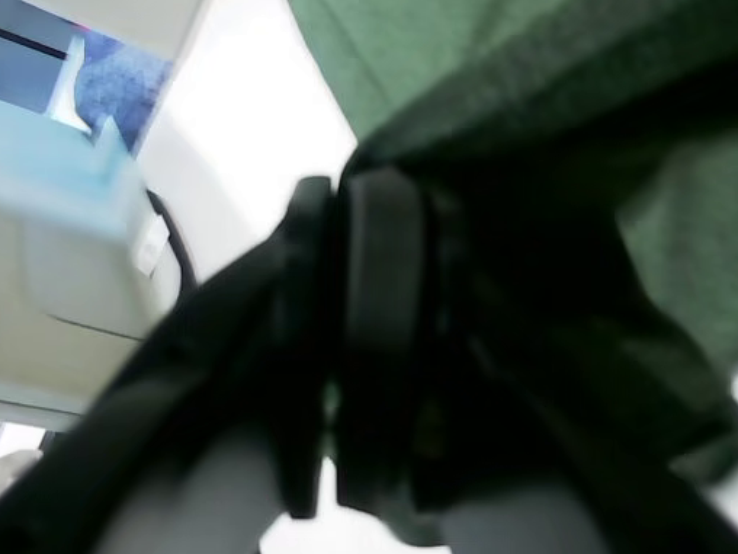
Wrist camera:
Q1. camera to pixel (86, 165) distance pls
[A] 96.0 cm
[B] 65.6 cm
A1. A

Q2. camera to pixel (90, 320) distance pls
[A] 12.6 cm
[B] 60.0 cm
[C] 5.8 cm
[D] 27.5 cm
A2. B

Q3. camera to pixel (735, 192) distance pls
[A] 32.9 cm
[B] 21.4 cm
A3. B

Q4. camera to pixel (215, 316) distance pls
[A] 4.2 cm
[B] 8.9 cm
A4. B

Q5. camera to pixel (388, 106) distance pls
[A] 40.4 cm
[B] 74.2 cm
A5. A

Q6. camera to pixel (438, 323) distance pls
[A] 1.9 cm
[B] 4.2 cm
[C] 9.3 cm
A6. C

